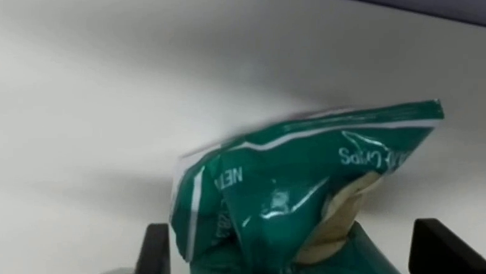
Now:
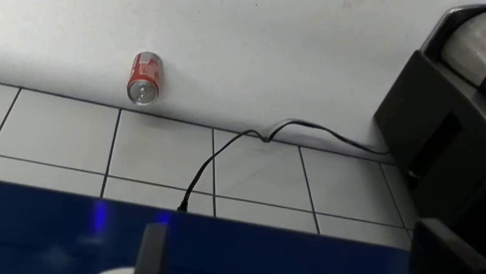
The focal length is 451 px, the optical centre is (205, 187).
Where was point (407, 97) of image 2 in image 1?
out of view
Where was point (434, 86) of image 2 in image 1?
out of view
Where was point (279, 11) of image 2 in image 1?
out of view
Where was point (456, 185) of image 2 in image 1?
out of view
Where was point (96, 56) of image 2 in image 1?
out of view
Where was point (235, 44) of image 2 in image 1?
out of view
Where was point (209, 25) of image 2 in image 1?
out of view
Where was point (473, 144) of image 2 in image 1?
out of view
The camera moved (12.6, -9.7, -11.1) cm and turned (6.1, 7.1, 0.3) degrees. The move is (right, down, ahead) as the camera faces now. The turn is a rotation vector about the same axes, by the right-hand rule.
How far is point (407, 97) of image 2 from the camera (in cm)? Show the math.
Match in image 1: out of view, so can't triangulate
Depth by eye: about 86.1 cm
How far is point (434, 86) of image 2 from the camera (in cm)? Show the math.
Match in image 1: out of view, so can't triangulate
Depth by eye: about 78.8 cm
